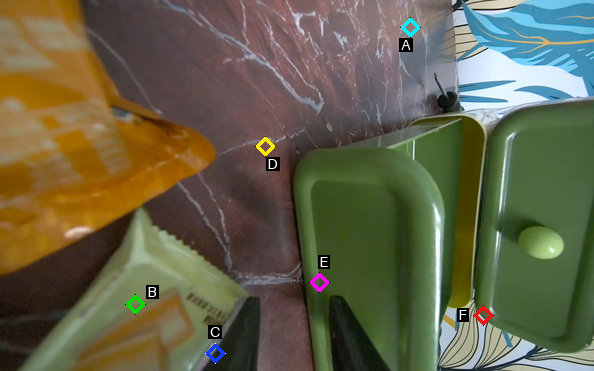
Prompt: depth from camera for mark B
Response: 5.8 centimetres

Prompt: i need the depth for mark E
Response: 12.8 centimetres

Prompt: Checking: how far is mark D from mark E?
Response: 8.1 centimetres

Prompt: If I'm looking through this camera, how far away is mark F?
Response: 22.3 centimetres

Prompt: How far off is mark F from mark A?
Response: 29.9 centimetres

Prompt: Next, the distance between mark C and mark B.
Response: 2.6 centimetres

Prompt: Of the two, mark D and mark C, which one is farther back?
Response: mark D

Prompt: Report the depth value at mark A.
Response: 24.3 centimetres

